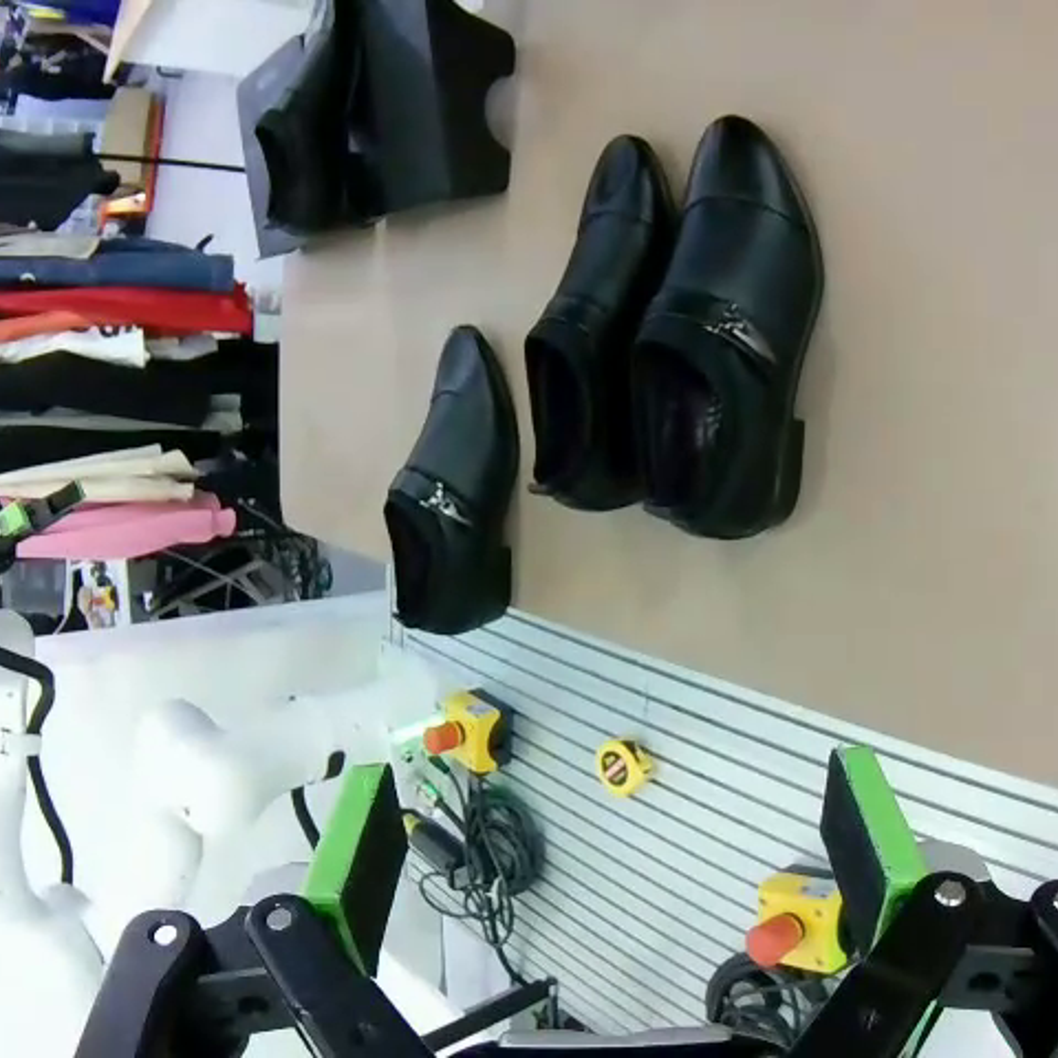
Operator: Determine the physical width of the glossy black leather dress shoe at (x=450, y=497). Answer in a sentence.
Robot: A gripper closing on the glossy black leather dress shoe at (x=450, y=497) needs an opening of about 10.3 centimetres.
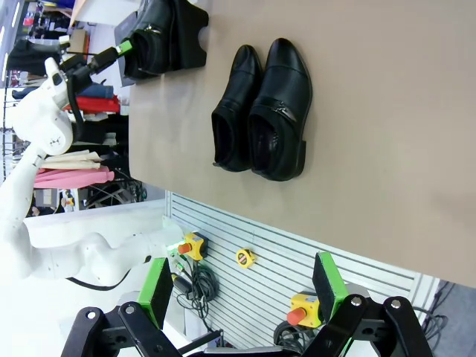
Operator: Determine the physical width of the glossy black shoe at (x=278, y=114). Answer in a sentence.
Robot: A gripper closing on the glossy black shoe at (x=278, y=114) needs an opening of about 9.8 centimetres.
